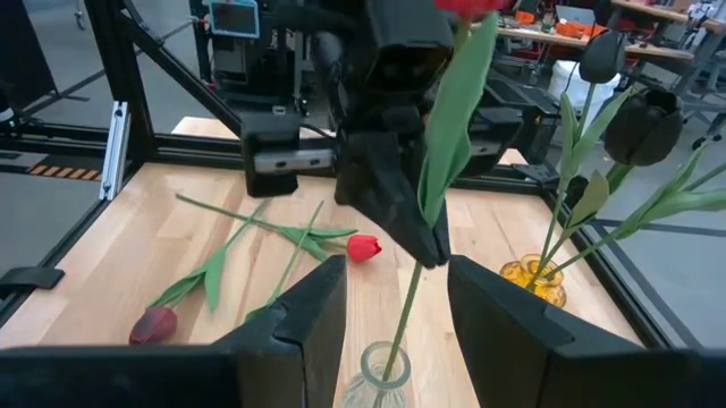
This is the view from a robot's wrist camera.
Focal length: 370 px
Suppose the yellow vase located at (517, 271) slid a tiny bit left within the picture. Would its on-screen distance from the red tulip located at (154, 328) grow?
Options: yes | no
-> no
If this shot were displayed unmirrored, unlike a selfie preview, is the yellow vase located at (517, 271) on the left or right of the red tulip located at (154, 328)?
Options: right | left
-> right
